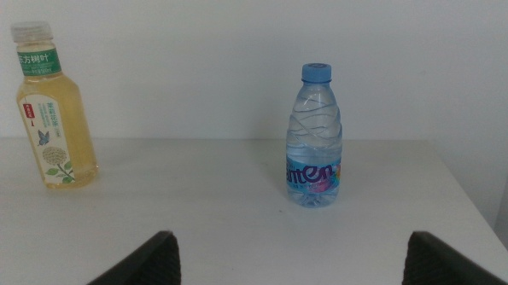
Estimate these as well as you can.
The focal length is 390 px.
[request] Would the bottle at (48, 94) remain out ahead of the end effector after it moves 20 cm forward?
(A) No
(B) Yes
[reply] B
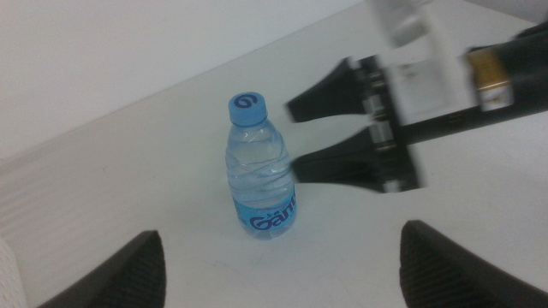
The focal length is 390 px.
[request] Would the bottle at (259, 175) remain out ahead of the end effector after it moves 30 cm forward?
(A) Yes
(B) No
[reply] B
